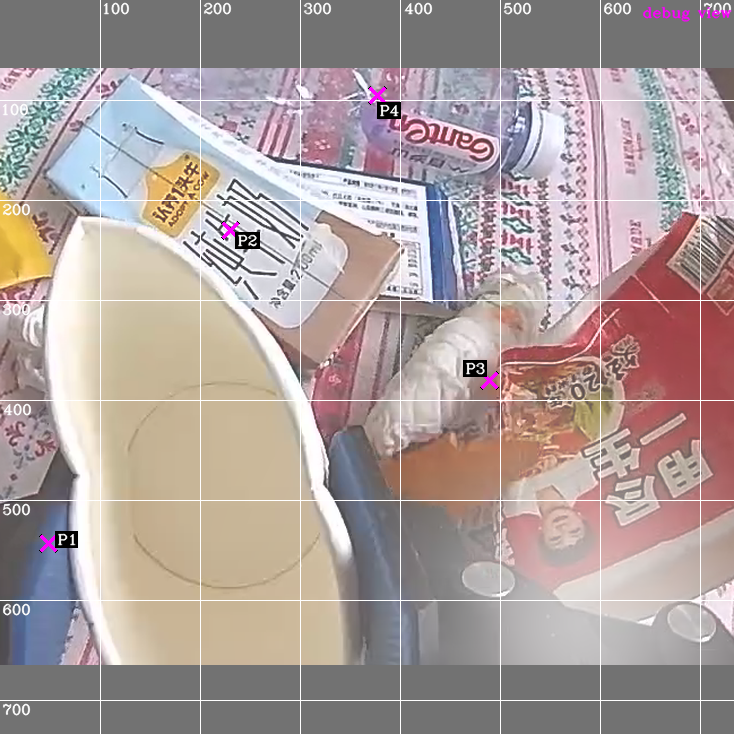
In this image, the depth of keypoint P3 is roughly 23.7 cm.
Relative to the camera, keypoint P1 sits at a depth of 8.4 cm.
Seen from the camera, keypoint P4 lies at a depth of 26.7 cm.
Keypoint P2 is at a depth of 22.0 cm.
